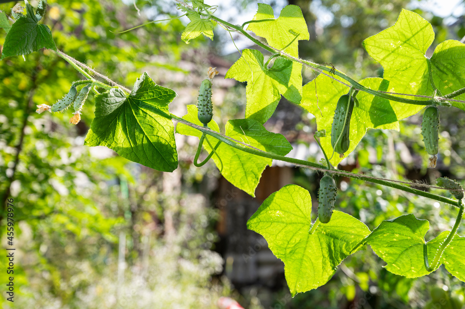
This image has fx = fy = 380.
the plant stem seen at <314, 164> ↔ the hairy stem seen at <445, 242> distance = 13.1 cm.
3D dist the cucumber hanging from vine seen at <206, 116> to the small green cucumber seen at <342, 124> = 12.3 cm.
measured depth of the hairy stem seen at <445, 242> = 33.0 cm.
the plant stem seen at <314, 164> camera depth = 33.7 cm.
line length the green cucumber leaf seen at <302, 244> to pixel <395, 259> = 8.5 cm.
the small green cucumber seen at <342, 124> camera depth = 34.1 cm.
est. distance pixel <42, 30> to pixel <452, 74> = 38.7 cm.
